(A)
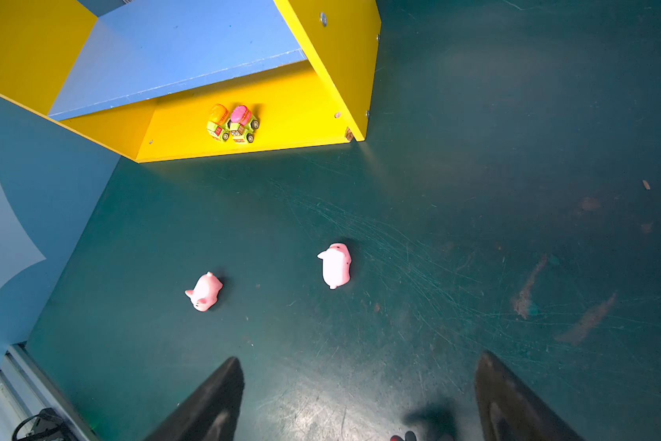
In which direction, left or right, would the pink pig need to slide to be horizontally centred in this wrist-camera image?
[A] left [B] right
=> B
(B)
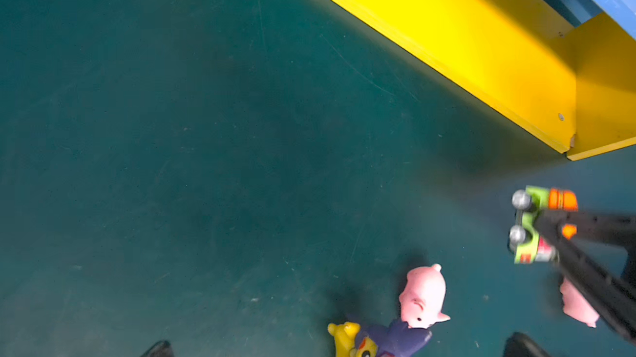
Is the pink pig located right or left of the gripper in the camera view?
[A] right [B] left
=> A
